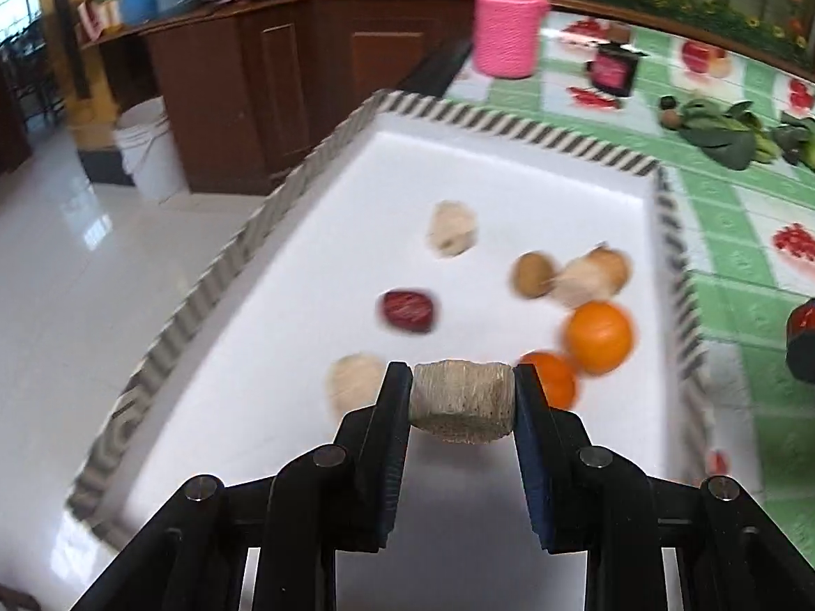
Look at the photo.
Which direction, right or left, is a sideways-moving arm going if it passes over the dark small jar at (615, 68) before the red date? left
If detections are sorted by top-left-origin y in ascending order, which comes first, the dark small jar at (615, 68) or the brown round fruit at (532, 274)? the dark small jar
To spot the dark small jar at (615, 68) near the beginning of an edge-to-edge sweep of the photo, should the sweep begin at the left or right edge? right
Starting at the red date and applying the offset to the brown round fruit at (532, 274) twice, on which side of the brown round fruit at (532, 274) do you land, right or left? right
